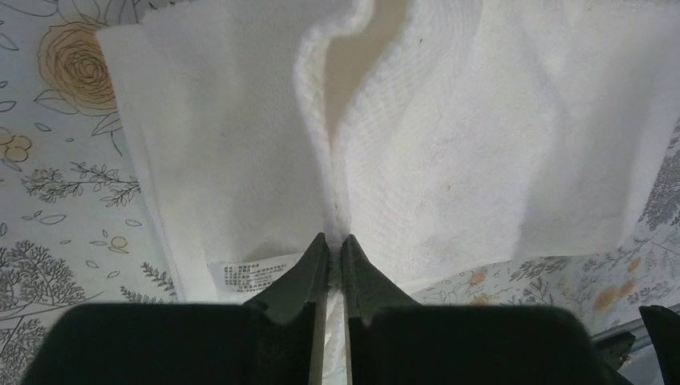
Depth to the surface at 560,204, please. [centimetres]
=> Roughly 31.5 cm.
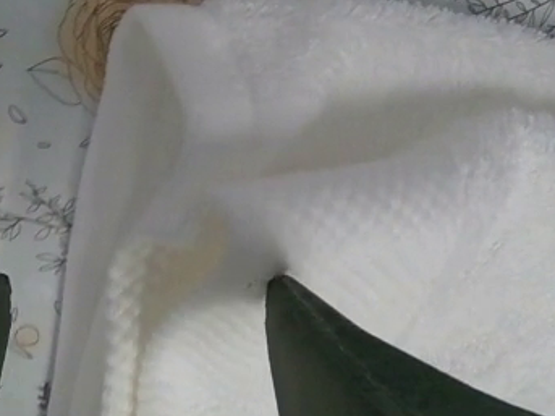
Depth to the surface at 366,201, please. [centimetres]
=> Roughly 16.9 cm.
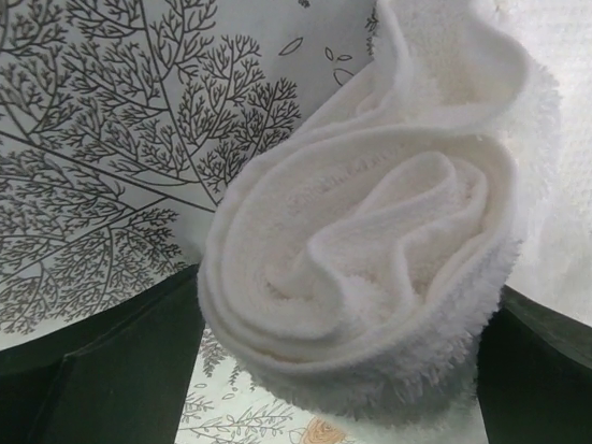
Depth to the surface at 294,318, please. [centimetres]
=> Roughly 9.6 cm.
